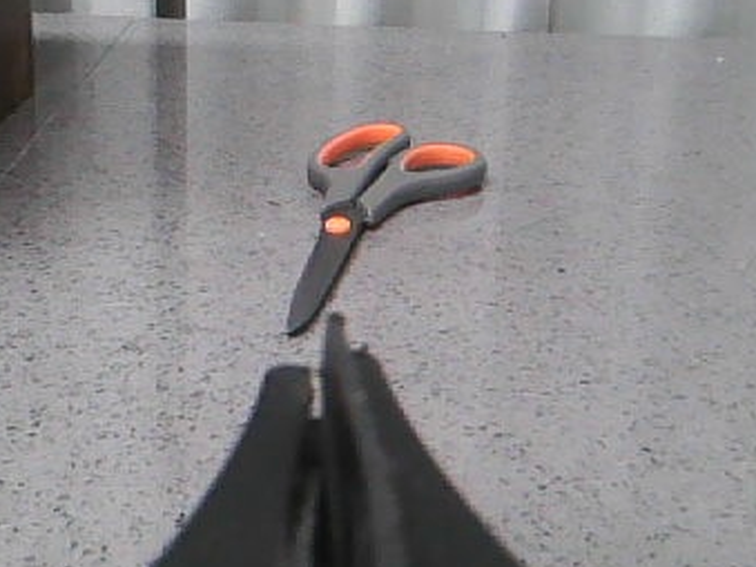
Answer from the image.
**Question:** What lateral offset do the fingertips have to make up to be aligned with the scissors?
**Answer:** Roughly 17 millimeters to the right for the scissors.

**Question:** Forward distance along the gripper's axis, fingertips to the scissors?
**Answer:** Around 318 millimeters to go.

